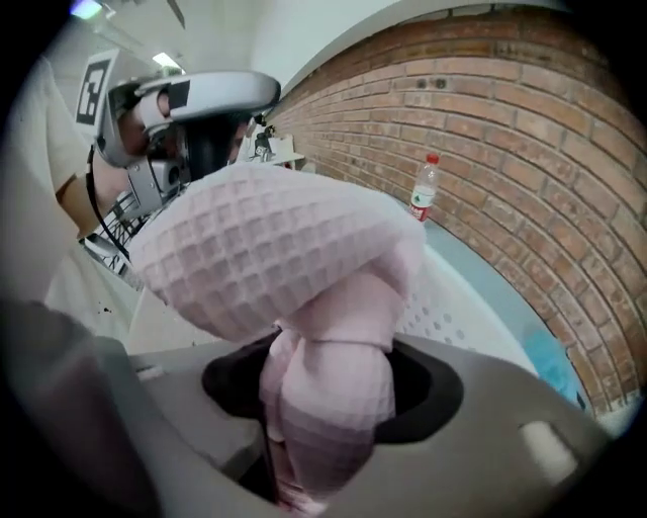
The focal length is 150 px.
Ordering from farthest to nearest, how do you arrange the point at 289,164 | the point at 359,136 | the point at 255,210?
the point at 289,164 → the point at 359,136 → the point at 255,210

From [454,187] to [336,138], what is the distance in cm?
78.3

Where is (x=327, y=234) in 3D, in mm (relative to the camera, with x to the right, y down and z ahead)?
(0, -9, 61)

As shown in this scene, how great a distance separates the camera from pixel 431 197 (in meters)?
0.368

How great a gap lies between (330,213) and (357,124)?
863mm

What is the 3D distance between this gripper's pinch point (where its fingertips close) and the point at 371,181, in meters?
0.784

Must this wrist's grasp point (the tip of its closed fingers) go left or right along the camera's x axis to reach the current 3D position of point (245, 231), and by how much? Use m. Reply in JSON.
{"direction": "left", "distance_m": 0.023}

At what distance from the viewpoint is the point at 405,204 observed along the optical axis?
1.879 feet

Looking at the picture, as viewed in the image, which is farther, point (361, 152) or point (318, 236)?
point (361, 152)

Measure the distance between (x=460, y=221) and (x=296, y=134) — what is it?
1.775 meters

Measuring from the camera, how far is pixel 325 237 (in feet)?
0.201

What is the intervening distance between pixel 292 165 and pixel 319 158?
1.567 ft

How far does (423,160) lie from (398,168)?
11.9 centimetres

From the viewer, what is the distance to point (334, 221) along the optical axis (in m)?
0.063

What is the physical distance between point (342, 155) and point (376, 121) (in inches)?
14.43

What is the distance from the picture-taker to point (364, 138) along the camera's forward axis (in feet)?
2.050

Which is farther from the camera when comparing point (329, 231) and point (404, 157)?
point (404, 157)

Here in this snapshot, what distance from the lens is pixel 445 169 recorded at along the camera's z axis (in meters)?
0.368

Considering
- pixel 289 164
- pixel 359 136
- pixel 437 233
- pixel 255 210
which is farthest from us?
pixel 289 164

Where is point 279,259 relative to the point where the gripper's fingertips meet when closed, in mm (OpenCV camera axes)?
(-11, -52, -50)

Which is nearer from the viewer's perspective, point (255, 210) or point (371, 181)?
point (255, 210)

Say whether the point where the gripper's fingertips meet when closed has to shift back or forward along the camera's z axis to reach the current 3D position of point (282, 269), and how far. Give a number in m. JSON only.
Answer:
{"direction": "back", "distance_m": 0.050}

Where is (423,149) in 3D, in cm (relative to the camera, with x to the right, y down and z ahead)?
(32.6, -36.1, 40.4)

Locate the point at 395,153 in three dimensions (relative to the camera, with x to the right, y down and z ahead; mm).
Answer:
(277, -411, 514)

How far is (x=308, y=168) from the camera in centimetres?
101.9

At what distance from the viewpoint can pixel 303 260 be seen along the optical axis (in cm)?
5.9

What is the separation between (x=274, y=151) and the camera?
158.5 cm
